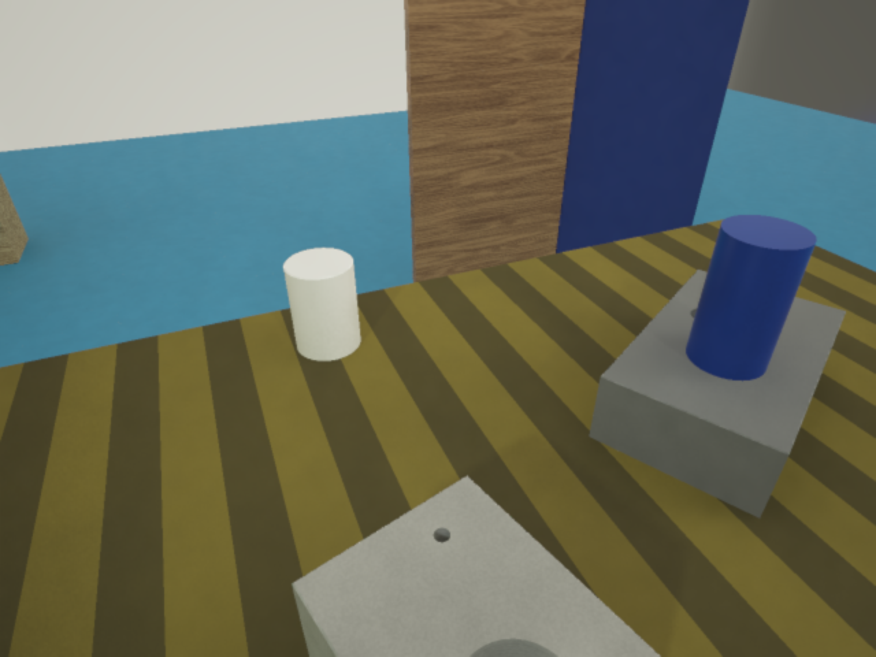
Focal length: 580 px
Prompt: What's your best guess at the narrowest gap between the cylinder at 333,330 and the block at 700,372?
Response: 5.4 inches

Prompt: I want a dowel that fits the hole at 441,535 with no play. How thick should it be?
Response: 0.2 inches

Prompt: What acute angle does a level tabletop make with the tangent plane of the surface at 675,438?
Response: 90°

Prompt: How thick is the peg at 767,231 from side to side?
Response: 1.3 inches

